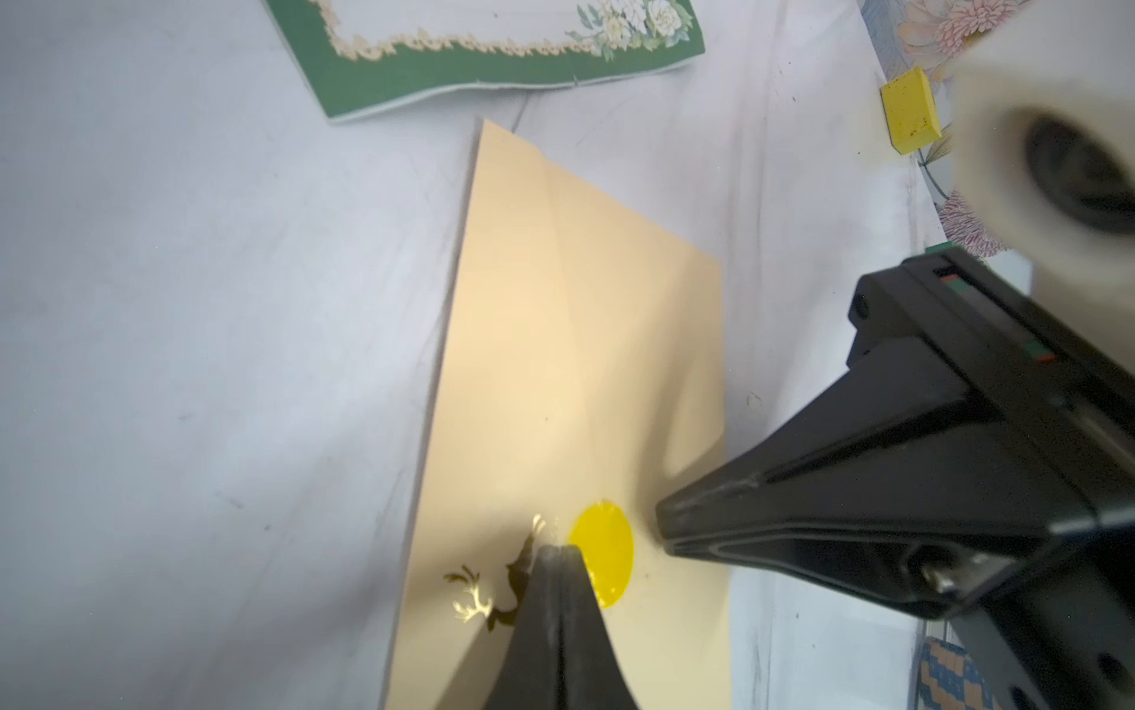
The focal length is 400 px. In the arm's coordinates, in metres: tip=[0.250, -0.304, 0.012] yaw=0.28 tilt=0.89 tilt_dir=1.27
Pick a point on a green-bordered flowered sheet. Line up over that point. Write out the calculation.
Green-bordered flowered sheet: at (490, 67)
Going straight down, the gripper lands at: (554, 567)
Gap right in the picture ≈ -0.024 m
Gap up in the picture ≈ 0.123 m
Picture right, in the arm's axes = (cos(yaw), sin(yaw)) = (cos(0.28), sin(0.28)) = (0.961, 0.276)
Picture up, in the arm's axes = (-sin(yaw), cos(yaw)) = (-0.276, 0.961)
Move = gap right · picture right + gap up · picture up = -0.024 · (0.961, 0.276) + 0.123 · (-0.276, 0.961) = (-0.057, 0.112) m
Goal = tip + move = (0.250, -0.304) + (-0.057, 0.112) = (0.193, -0.192) m
Length of the move = √((-0.057)² + 0.112²) = 0.126 m
Already lined up (within 0.02 m)? 0.126 ≥ 0.02, so no
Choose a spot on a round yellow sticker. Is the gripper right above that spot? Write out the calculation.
Round yellow sticker: at (605, 552)
Going straight down, the gripper lands at: (554, 567)
Gap right in the picture ≈ 0.017 m
Gap up in the picture ≈ 0.001 m
Picture right, in the arm's axes = (cos(yaw), sin(yaw)) = (cos(0.28), sin(0.28)) = (0.961, 0.276)
Picture up, in the arm's axes = (-sin(yaw), cos(yaw)) = (-0.276, 0.961)
Move = gap right · picture right + gap up · picture up = 0.017 · (0.961, 0.276) + 0.001 · (-0.276, 0.961) = (0.016, 0.006) m
Goal = tip + move = (0.250, -0.304) + (0.016, 0.006) = (0.266, -0.298) m
Length of the move = √(0.016² + 0.006²) = 0.017 m
Lined up (within 0.02 m)? 0.017 < 0.02, so yes
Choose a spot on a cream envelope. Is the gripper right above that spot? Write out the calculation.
Cream envelope: at (582, 368)
Going straight down, the gripper lands at: (554, 567)
Gap right in the picture ≈ 0.008 m
Gap up in the picture ≈ 0.048 m
Picture right, in the arm's axes = (cos(yaw), sin(yaw)) = (cos(0.28), sin(0.28)) = (0.961, 0.276)
Picture up, in the arm's axes = (-sin(yaw), cos(yaw)) = (-0.276, 0.961)
Move = gap right · picture right + gap up · picture up = 0.008 · (0.961, 0.276) + 0.048 · (-0.276, 0.961) = (-0.006, 0.048) m
Goal = tip + move = (0.250, -0.304) + (-0.006, 0.048) = (0.244, -0.256) m
Length of the move = √((-0.006)² + 0.048²) = 0.048 m
Lined up (within 0.02 m)? 0.048 ≥ 0.02, so no
